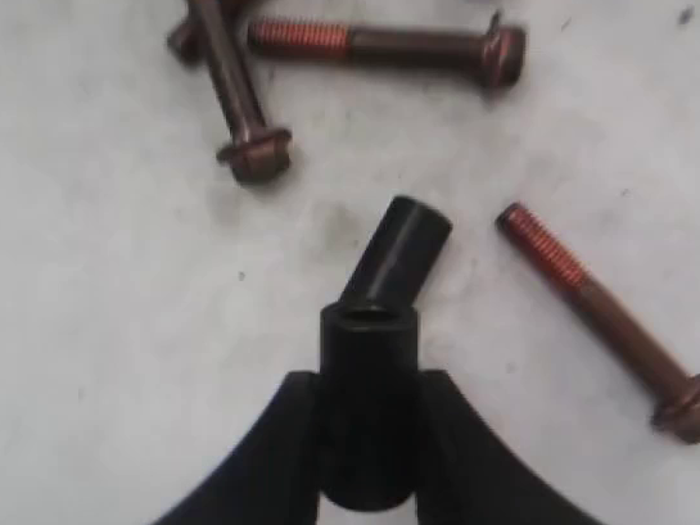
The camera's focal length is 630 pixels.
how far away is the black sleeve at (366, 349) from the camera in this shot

10.8 centimeters

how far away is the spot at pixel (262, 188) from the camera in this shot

18.0 centimeters

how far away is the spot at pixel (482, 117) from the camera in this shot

17.9 centimeters

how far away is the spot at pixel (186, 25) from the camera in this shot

17.0 centimeters

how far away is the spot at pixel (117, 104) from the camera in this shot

18.1 centimeters

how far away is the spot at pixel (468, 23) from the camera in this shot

18.0 centimeters

